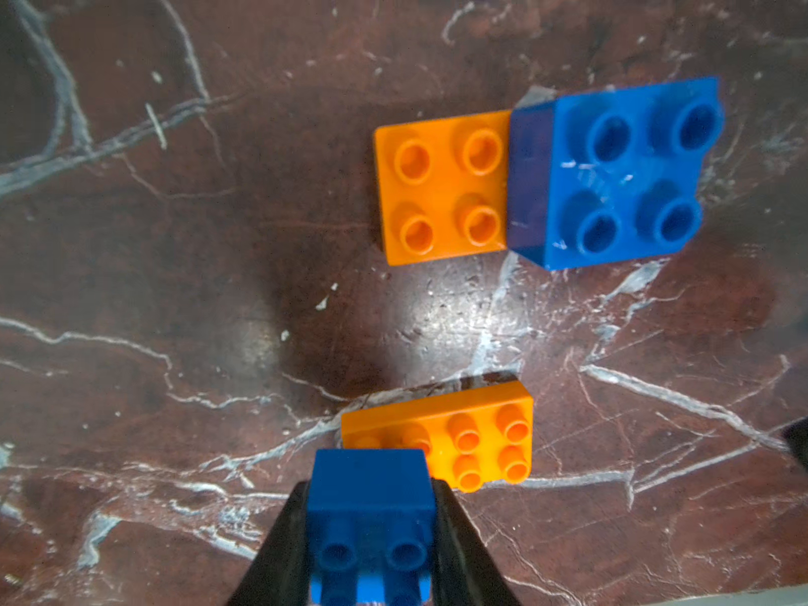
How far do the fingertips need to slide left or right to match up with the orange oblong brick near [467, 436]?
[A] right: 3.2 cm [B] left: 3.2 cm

A

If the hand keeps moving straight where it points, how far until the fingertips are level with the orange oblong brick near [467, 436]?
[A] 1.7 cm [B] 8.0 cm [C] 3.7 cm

A

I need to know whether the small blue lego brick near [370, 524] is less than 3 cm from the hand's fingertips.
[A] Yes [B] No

A

